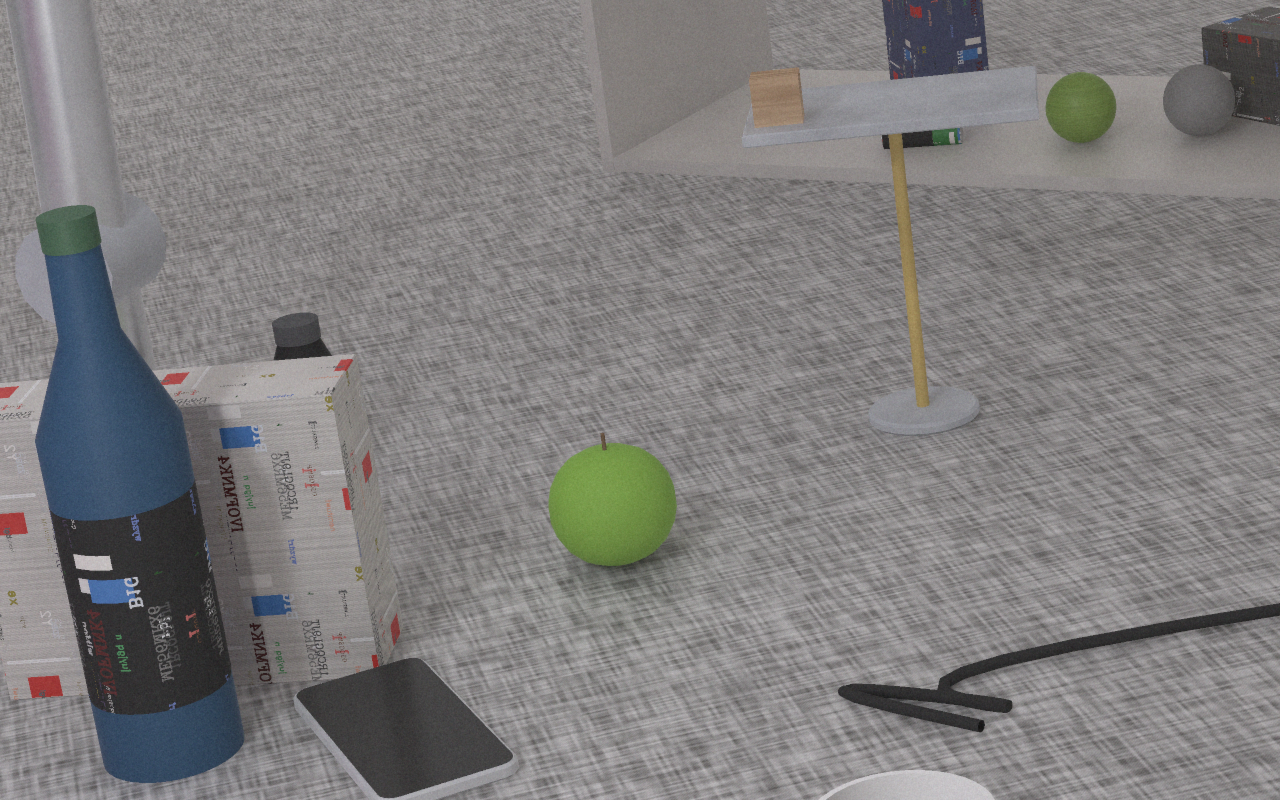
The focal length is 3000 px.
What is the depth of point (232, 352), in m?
2.241
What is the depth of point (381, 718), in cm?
159.3
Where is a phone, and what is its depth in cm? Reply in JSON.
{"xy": [405, 733], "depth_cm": 157.2}
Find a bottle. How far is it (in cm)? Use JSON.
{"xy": [129, 531], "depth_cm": 152.6}
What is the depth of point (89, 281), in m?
1.507
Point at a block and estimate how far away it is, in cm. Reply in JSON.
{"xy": [776, 97], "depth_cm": 183.0}
